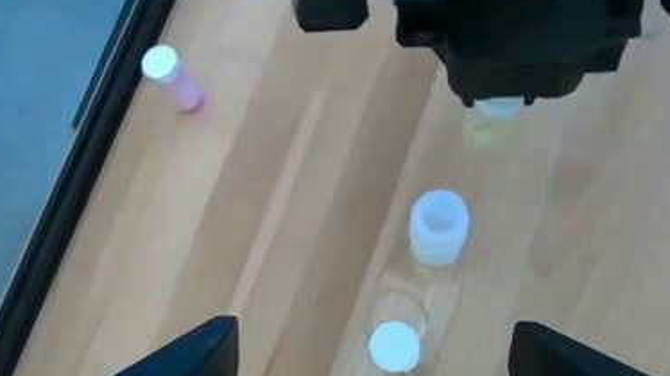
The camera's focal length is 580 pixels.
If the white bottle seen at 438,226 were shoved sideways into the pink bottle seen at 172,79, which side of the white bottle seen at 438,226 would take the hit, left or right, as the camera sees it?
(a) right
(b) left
b
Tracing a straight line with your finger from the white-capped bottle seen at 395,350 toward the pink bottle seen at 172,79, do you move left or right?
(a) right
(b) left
b
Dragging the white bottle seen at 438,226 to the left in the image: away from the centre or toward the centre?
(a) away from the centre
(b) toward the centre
b
